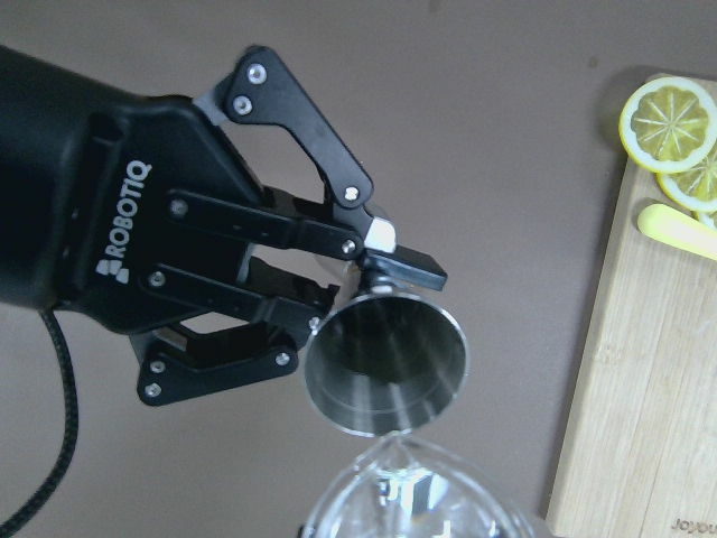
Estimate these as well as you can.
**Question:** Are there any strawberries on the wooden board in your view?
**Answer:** No, none visible.

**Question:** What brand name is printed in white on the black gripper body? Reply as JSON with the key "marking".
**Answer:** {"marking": "ROBOTIQ"}

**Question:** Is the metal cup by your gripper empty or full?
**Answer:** The metal cup looks empty.

**Question:** Please tell me the depth of the steel jigger located at (388, 361) as seen from the camera. [centimetres] Roughly is fine. Tell me briefly.
**Answer:** Looks like 19 centimeters.

**Question:** Let me know the depth of point (635, 355). [centimetres] Roughly is fine. Tell me briefly.
**Answer:** Close to 36 centimeters.

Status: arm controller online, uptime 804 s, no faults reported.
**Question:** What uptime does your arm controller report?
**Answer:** 804 s

